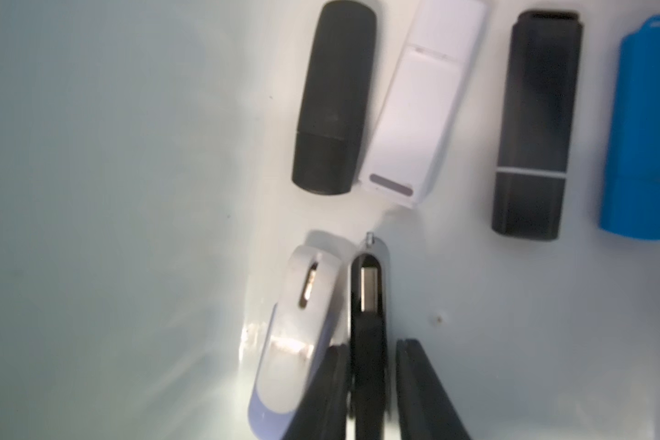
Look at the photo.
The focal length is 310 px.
Give the straight-line distance between the black swivel usb flash drive at (368, 359) and the tool tip. [m]
Answer: 0.011m.
